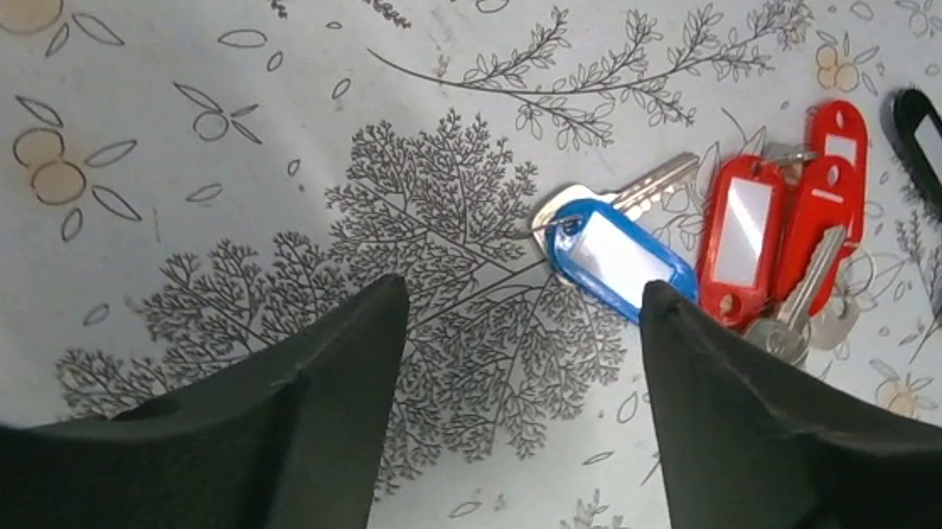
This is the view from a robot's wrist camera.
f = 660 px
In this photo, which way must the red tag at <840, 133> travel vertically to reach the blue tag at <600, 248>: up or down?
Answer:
down
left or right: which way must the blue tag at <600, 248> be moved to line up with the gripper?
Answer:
left
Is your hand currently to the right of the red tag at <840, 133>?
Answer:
no
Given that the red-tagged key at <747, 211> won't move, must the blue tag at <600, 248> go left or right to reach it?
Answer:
right
